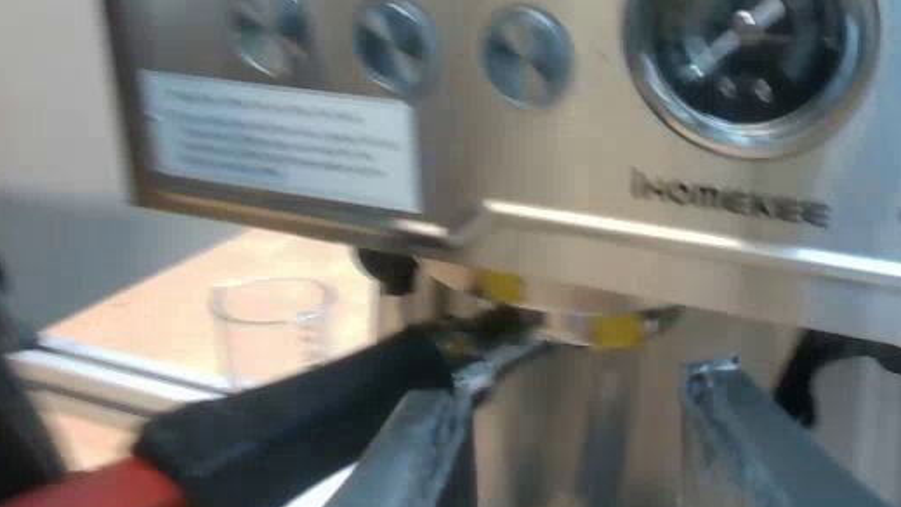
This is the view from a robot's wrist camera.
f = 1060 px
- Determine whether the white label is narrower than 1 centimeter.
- no
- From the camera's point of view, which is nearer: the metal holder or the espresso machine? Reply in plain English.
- The espresso machine is closest.
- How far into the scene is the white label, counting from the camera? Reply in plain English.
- Its depth is about 24.3 centimeters.
